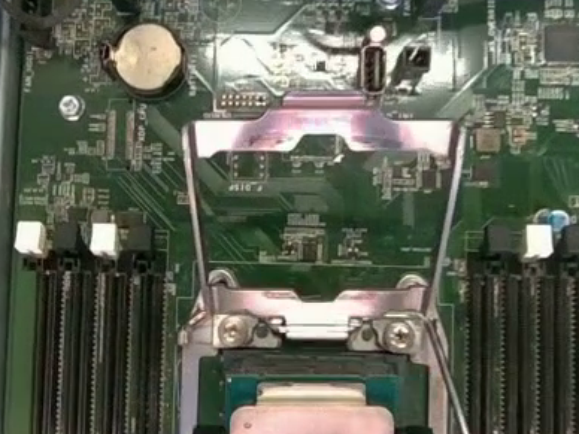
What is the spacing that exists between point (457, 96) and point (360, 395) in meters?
0.09

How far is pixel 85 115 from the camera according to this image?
0.577 feet

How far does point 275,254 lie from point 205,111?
4.7 centimetres

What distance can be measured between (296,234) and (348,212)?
0.02 metres

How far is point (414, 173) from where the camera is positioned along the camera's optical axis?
174mm

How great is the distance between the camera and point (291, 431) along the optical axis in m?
0.15

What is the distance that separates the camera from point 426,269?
6.74 inches

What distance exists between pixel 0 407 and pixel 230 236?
83mm

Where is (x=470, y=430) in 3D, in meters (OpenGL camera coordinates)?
(0.051, -0.060, -0.166)

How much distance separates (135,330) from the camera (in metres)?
0.17

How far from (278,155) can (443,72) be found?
0.06 metres

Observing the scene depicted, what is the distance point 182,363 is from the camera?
168mm

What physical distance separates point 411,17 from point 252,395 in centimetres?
11.9

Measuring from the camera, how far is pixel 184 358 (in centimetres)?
16.8

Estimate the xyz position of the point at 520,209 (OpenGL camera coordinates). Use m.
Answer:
(0.067, 0.002, -0.173)

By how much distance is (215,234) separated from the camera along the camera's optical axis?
173 mm

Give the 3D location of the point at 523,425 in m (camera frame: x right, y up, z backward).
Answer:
(0.065, -0.058, -0.165)

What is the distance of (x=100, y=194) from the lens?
17.4 cm
